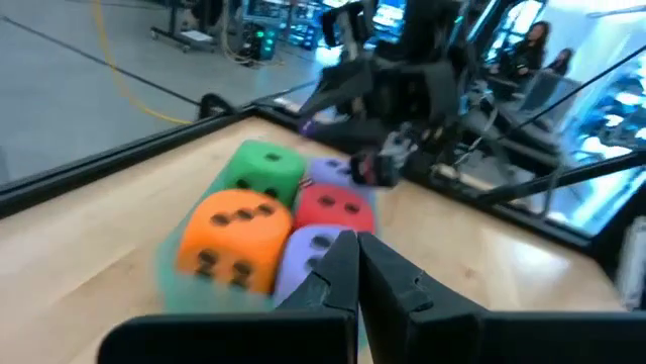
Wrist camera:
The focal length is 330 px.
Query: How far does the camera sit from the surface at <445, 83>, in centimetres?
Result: around 29.4 centimetres
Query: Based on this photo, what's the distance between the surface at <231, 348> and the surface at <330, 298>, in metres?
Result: around 0.030 metres
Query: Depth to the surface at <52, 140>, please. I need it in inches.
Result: around 72.1 inches
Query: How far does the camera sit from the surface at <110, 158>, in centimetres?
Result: around 40.4 centimetres
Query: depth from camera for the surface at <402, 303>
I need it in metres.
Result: around 0.062 metres
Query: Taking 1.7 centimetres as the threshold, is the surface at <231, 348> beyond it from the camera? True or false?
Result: true
